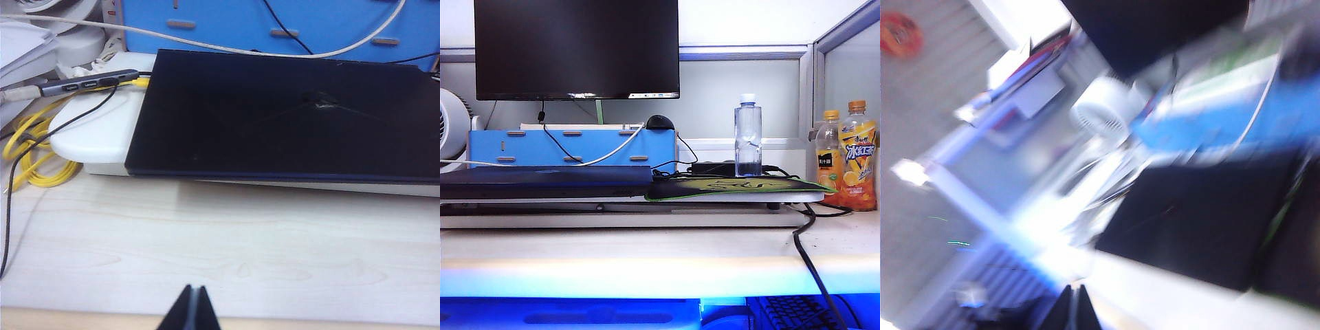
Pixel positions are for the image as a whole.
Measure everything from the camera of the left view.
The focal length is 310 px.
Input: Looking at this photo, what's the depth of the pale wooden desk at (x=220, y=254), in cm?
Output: ~25.3 centimetres.
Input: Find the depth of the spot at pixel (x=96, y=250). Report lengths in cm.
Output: ~24.7 centimetres.
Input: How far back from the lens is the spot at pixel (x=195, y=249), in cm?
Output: ~25.5 centimetres.
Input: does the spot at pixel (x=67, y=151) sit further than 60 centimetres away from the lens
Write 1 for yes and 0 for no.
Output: 0
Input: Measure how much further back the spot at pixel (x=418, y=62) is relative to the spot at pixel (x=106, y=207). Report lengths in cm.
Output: ~18.6 centimetres.
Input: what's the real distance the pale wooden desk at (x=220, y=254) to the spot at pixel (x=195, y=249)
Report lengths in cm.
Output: ~2.1 centimetres.
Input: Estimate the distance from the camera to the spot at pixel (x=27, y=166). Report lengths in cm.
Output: ~30.0 centimetres.
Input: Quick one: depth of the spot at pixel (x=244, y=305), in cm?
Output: ~22.1 centimetres.
